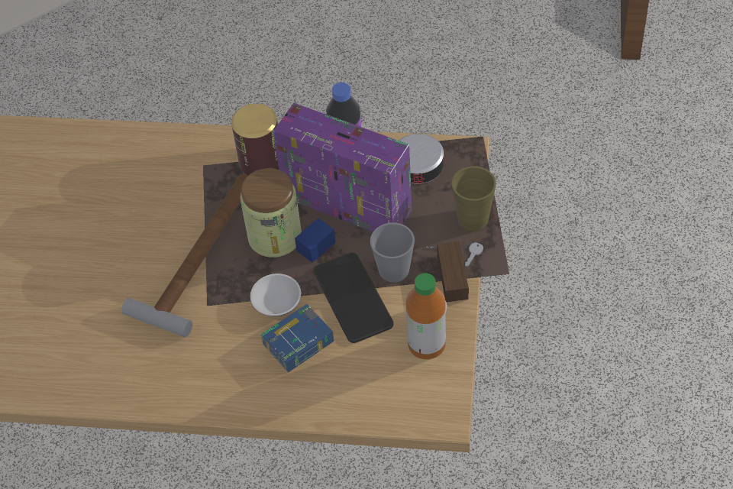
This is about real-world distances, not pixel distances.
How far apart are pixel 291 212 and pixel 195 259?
0.175 metres

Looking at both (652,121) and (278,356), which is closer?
(278,356)

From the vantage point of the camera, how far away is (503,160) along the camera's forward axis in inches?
133.09

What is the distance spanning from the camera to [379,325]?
6.927 feet

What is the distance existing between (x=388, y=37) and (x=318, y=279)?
160.3 cm

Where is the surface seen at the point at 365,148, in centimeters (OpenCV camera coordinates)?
(-0.2, -14.6, 211.5)

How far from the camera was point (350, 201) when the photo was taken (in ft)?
7.186

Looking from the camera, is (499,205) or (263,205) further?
(499,205)

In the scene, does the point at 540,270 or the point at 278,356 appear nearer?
the point at 278,356

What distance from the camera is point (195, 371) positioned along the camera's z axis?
6.852ft

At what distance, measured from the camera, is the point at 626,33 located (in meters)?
3.480

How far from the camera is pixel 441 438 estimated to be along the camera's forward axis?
2001 mm

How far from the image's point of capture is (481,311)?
312.2 cm

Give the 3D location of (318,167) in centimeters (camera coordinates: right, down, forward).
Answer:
(-7.5, -11.9, 216.3)

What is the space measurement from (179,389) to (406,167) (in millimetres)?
483

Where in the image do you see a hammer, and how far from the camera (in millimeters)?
[185, 271], 2169 millimeters

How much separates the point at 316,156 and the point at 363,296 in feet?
0.745

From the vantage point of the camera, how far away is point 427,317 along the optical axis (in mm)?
1990

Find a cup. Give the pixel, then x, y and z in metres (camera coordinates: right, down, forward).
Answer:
(473,196), at (0.172, -0.076, 2.224)
